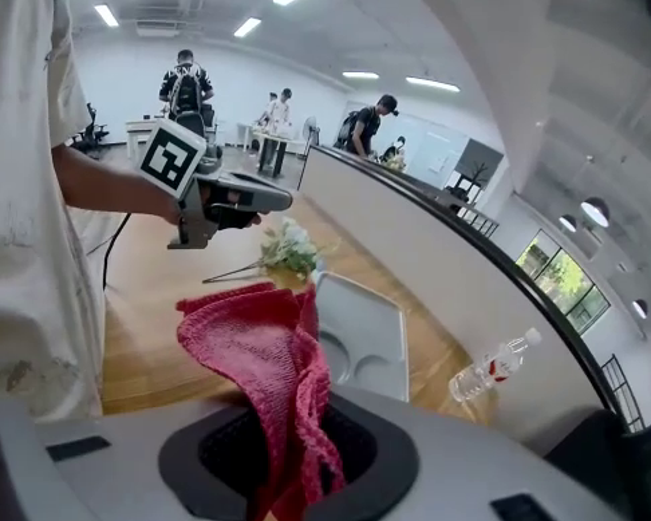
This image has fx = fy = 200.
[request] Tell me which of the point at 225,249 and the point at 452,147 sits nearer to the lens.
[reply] the point at 225,249
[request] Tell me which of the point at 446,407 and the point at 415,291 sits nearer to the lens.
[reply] the point at 446,407
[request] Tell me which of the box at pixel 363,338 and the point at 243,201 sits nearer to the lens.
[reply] the point at 243,201
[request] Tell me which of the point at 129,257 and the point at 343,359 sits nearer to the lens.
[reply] the point at 343,359
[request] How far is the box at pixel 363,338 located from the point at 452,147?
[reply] 215.0 in
